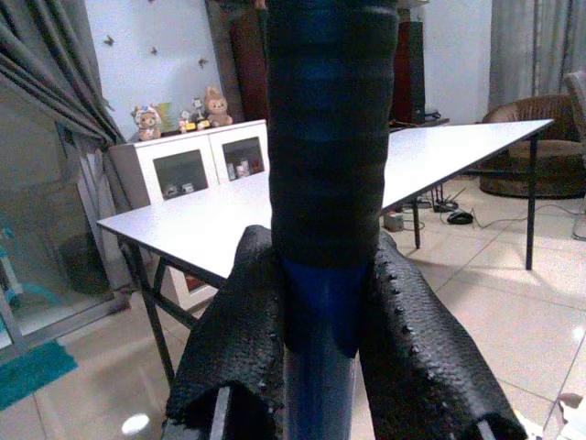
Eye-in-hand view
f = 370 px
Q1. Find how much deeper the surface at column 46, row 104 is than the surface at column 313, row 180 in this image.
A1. 58.3 in

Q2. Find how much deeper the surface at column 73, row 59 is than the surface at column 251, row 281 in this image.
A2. 59.6 in

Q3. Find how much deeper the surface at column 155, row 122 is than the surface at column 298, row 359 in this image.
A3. 67.7 in

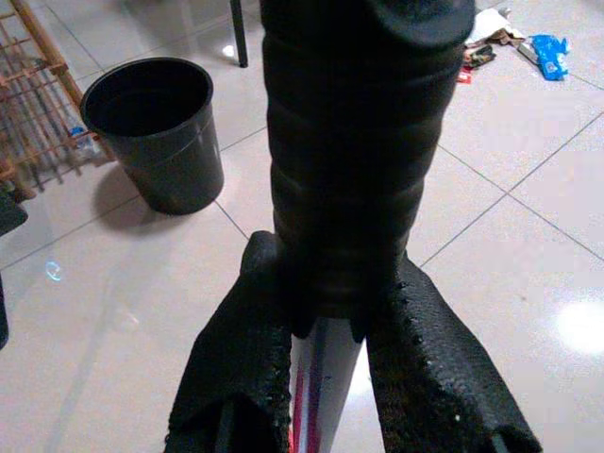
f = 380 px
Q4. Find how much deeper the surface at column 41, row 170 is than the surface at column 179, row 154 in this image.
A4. 9.2 in

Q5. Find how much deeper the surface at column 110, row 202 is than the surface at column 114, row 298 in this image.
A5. 5.3 in

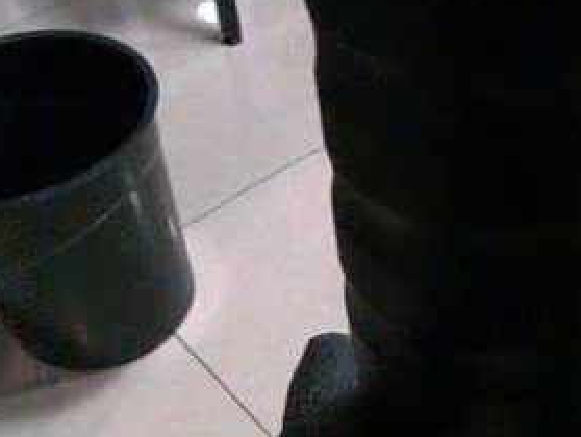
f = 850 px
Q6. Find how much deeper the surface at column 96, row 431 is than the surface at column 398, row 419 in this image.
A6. 31.9 in

